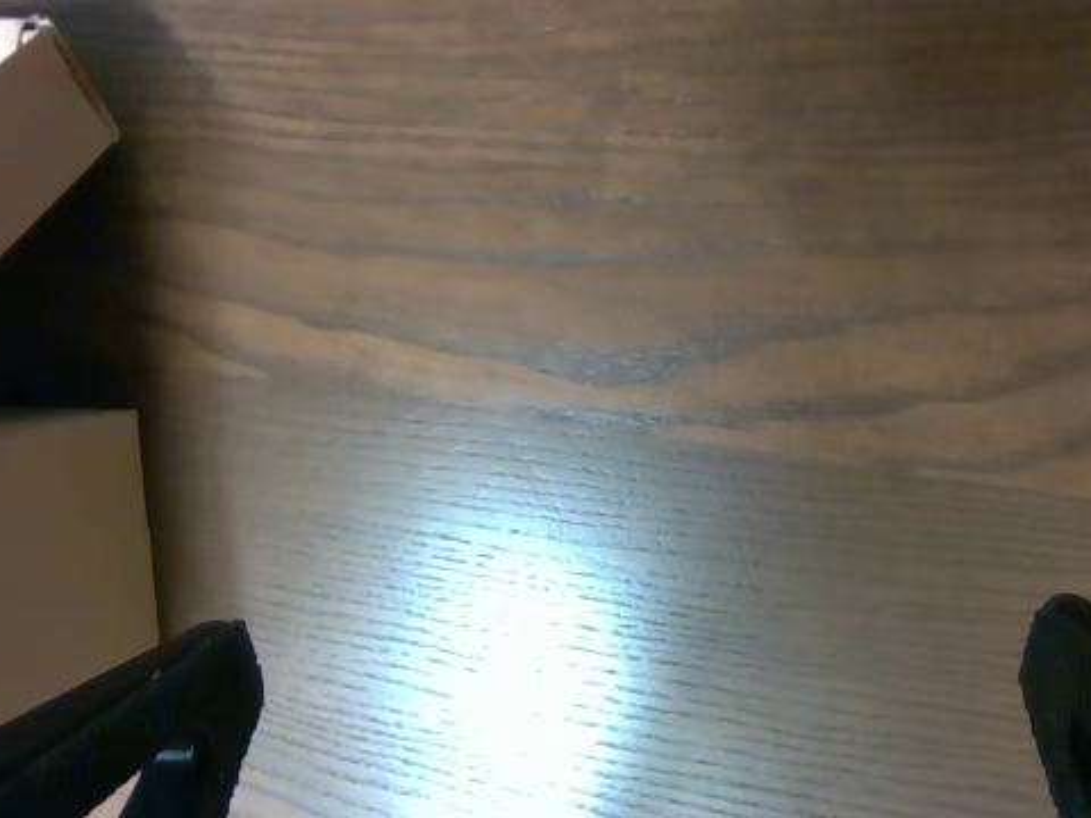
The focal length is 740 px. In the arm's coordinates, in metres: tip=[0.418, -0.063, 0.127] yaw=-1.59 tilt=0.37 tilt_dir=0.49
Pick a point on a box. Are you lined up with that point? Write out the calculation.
Box: pixel (5, 128)
Where the gripper would land: (697, 471)
Gap right in the image ≈ -0.208 m
Gap up in the image ≈ 0.103 m
Image right, in the arm's axes = (cos(yaw), sin(yaw)) = (cos(-1.59), sin(-1.59)) = (-0.019, -1.000)
Image up, in the arm's axes = (-sin(yaw), cos(yaw)) = (1.000, -0.019)
Move = gap right × image right + gap up × image up = -0.208 × (-0.019, -1.000) + 0.103 × (1.000, -0.019) = (0.107, 0.206) m
New position = tip + move = (0.418, -0.063) + (0.107, 0.206) = (0.525, 0.143) m
Length of the move = √(0.107² + 0.206²) = 0.232 m
Lined up (within 0.02 m)? 0.232 ≥ 0.02, so no
